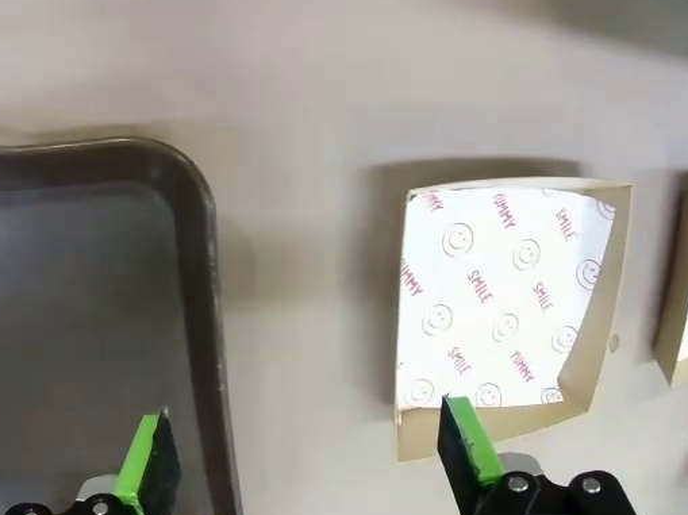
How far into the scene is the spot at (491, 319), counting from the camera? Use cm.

I'd say 26.4cm.

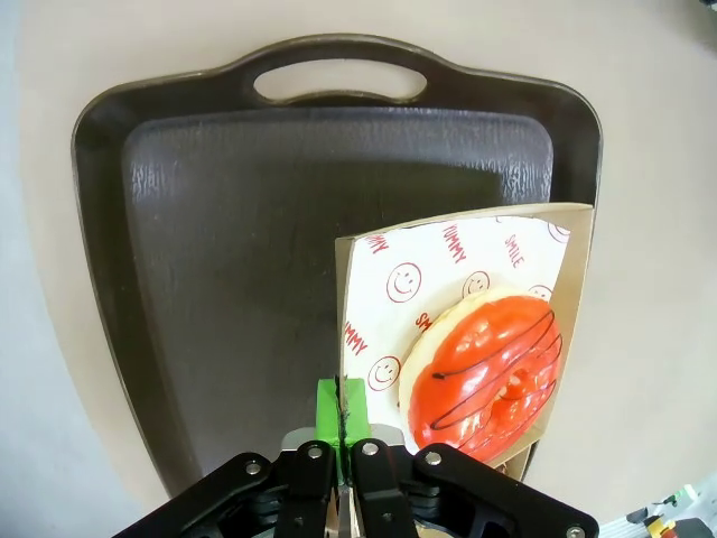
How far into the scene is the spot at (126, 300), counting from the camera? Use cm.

I'd say 22.0cm.

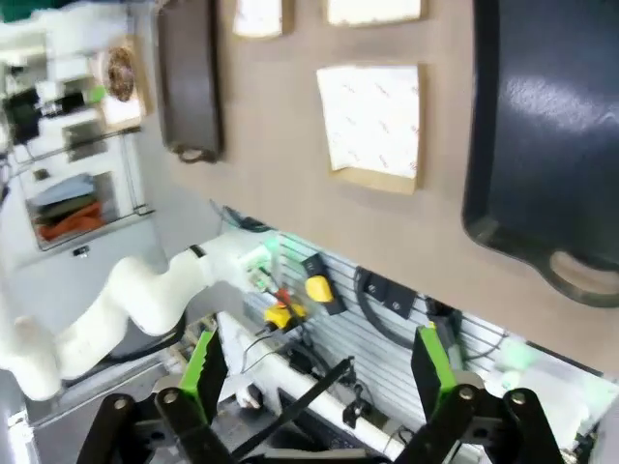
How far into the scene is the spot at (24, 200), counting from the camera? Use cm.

I'd say 271.0cm.

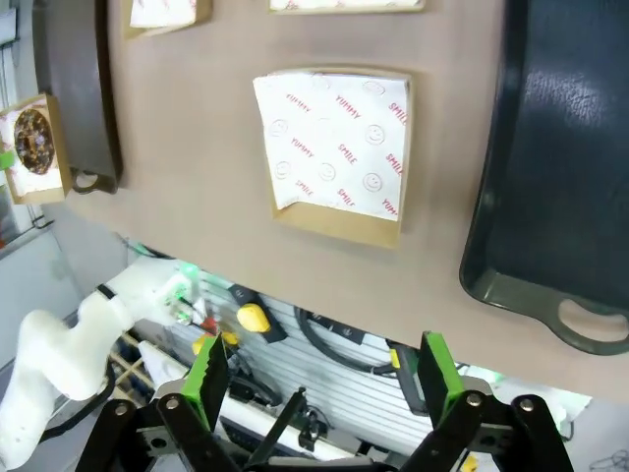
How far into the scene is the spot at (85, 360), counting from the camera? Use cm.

I'd say 56.2cm.

